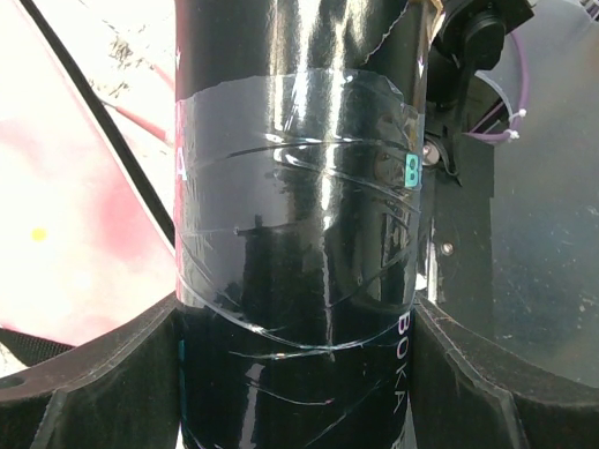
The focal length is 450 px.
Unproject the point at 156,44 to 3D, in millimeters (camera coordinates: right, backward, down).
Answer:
(-129, -421, -163)

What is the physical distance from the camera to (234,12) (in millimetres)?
93

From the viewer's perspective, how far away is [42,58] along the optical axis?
33.8cm

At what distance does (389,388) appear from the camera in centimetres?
10.8

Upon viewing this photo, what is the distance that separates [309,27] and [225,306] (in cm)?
6.1

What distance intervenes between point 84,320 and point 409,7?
0.838 feet

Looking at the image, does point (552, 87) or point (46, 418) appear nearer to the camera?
point (46, 418)

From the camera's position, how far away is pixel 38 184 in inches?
11.68

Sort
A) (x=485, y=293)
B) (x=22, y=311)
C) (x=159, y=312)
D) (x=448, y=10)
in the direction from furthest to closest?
(x=485, y=293), (x=448, y=10), (x=22, y=311), (x=159, y=312)

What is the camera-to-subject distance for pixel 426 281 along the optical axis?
375mm

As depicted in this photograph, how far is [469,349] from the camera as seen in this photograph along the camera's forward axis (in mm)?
94

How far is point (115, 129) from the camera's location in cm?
32.7

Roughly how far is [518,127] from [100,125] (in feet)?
1.357

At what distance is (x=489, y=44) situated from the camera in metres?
0.363

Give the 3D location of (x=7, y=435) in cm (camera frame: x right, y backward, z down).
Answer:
(-3.8, -5.8, 2.7)

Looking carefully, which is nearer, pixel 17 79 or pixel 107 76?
pixel 17 79

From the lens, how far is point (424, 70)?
105mm

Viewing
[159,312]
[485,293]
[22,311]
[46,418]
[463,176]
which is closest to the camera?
[46,418]

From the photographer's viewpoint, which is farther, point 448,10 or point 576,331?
point 576,331

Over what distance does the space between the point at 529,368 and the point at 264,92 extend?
2.96 inches

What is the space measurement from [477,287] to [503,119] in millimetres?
213

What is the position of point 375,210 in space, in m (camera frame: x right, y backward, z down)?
(0.017, -0.098, -0.003)

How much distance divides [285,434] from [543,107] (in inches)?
20.91
